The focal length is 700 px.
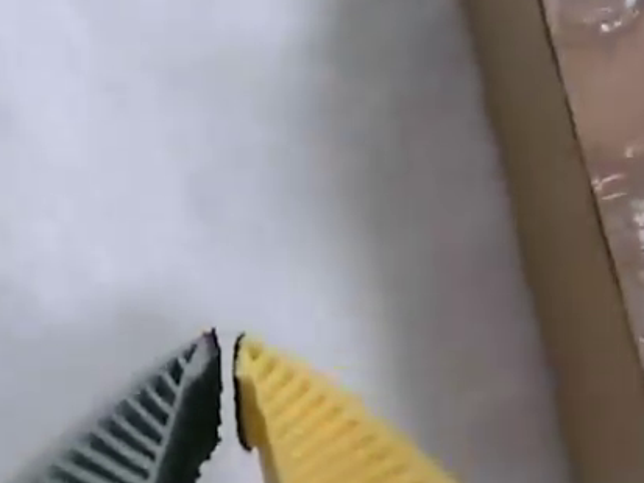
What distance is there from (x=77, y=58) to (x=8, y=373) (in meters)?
0.09

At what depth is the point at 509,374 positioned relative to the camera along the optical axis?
18.1 centimetres

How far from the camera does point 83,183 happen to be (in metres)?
0.19

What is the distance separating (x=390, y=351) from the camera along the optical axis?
0.18 m

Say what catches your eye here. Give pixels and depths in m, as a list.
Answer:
- box wall [546, 204]: 0.159 m

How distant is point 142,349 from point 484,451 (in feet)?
0.29

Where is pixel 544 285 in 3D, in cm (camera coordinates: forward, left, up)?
(17.2, -5.2, -1.0)

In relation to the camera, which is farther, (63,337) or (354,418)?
(63,337)

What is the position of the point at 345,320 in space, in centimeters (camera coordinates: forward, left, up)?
(18.3, -0.6, -2.0)

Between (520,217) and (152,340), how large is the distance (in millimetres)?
99

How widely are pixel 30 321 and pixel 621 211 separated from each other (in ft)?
0.50

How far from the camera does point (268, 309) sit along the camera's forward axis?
18.4cm

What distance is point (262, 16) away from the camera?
0.20 m

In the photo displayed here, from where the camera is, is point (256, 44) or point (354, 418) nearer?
point (354, 418)

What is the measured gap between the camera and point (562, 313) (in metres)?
0.17

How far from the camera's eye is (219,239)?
0.19m

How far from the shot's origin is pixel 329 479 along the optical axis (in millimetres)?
96

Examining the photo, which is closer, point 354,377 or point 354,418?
point 354,418
